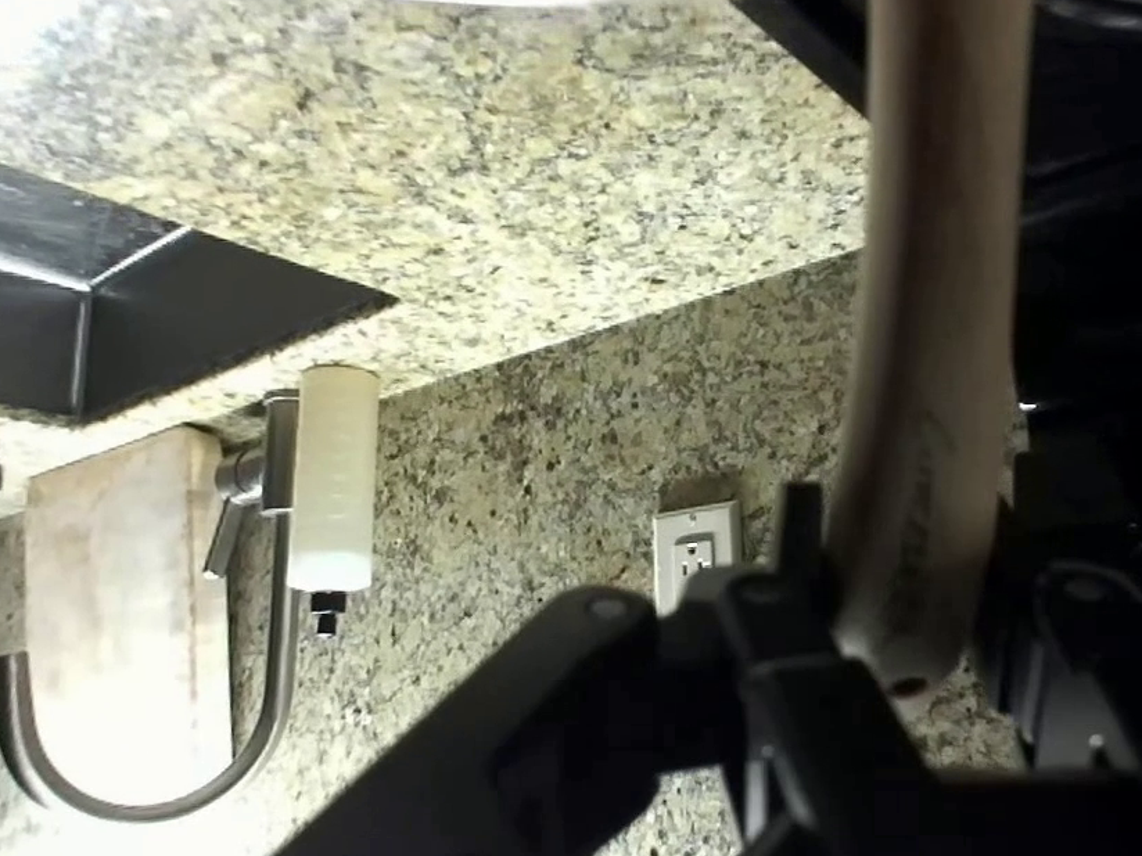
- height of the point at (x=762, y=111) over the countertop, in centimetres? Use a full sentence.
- Measured up from the countertop, the point at (x=762, y=111) is at 0.0 centimeters.
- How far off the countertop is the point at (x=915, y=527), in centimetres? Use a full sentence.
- Relative to the countertop, the height of the point at (x=915, y=527) is 24.8 centimeters.
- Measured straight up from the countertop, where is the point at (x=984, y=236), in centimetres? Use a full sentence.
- Measured up from the countertop, the point at (x=984, y=236) is at 21.2 centimeters.
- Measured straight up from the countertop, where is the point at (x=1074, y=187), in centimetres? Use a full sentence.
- Measured up from the countertop, the point at (x=1074, y=187) is at 6.4 centimeters.
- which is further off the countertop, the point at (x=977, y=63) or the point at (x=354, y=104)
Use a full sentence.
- Of the point at (x=977, y=63) and the point at (x=354, y=104), the point at (x=977, y=63) is higher.
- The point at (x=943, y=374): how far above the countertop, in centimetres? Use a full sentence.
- The point at (x=943, y=374) is 22.9 centimeters above the countertop.
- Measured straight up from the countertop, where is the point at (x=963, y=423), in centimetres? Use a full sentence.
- Relative to the countertop, the height of the point at (x=963, y=423) is 23.5 centimeters.
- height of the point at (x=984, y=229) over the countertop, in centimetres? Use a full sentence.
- Relative to the countertop, the height of the point at (x=984, y=229) is 21.1 centimeters.
